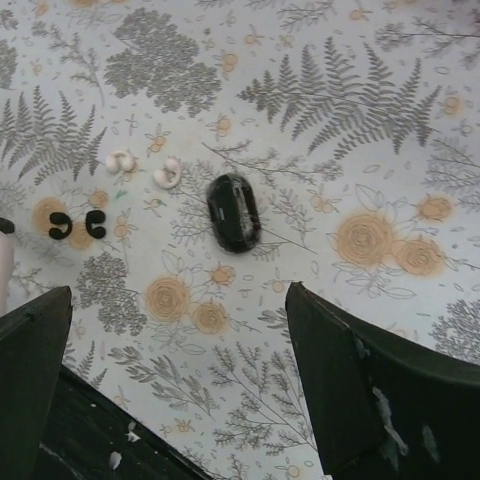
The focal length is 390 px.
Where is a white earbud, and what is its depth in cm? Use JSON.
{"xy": [172, 165], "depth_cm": 34.9}
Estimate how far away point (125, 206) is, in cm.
37.0
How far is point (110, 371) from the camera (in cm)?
36.2
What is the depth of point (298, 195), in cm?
32.7
